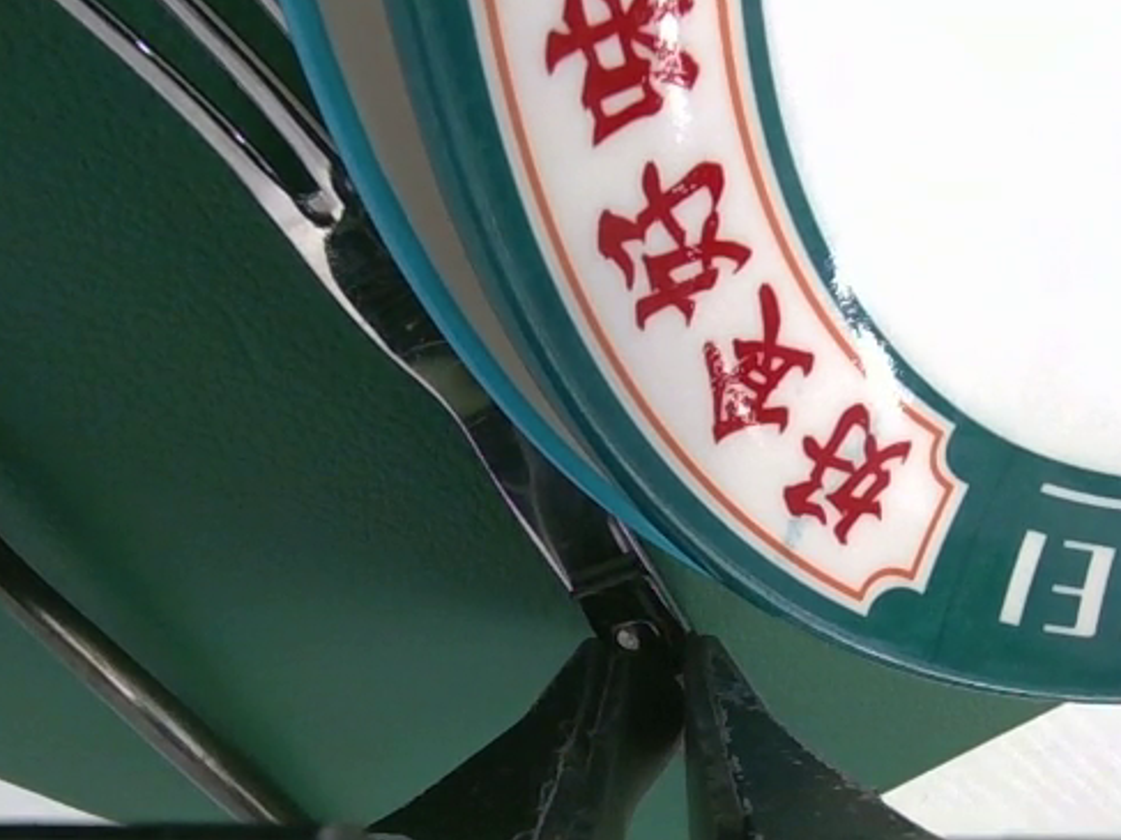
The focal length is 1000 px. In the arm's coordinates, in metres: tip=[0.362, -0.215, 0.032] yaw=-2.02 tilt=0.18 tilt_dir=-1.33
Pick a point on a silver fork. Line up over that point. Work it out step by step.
Silver fork: at (592, 553)
Spot straight below the gripper: (646, 597)
Gap right in the image ≈ -0.007 m
Gap up in the image ≈ 0.015 m
Image right, in the arm's axes = (cos(yaw), sin(yaw)) = (cos(-2.02), sin(-2.02)) = (-0.434, -0.901)
Image up, in the arm's axes = (-sin(yaw), cos(yaw)) = (0.901, -0.434)
Move = gap right × image right + gap up × image up = -0.007 × (-0.434, -0.901) + 0.015 × (0.901, -0.434) = (0.017, 0.000) m
Goal = tip + move = (0.362, -0.215) + (0.017, 0.000) = (0.379, -0.215) m
Length of the move = √(0.017² + 0.000²) = 0.017 m
Lined up to begin with (within 0.02 m)? 0.017 < 0.02, so yes
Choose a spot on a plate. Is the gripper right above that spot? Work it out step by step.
Plate: at (1055, 288)
Spot straight below the gripper: (646, 597)
Gap right in the image ≈ 0.045 m
Gap up in the image ≈ 0.059 m
Image right, in the arm's axes = (cos(yaw), sin(yaw)) = (cos(-2.02), sin(-2.02)) = (-0.434, -0.901)
Image up, in the arm's axes = (-sin(yaw), cos(yaw)) = (0.901, -0.434)
Move = gap right × image right + gap up × image up = 0.045 × (-0.434, -0.901) + 0.059 × (0.901, -0.434) = (0.034, -0.066) m
Goal = tip + move = (0.362, -0.215) + (0.034, -0.066) = (0.396, -0.281) m
Length of the move = √(0.034² + (-0.066)²) = 0.074 m
Lined up (within 0.02 m)? 0.074 ≥ 0.02, so no
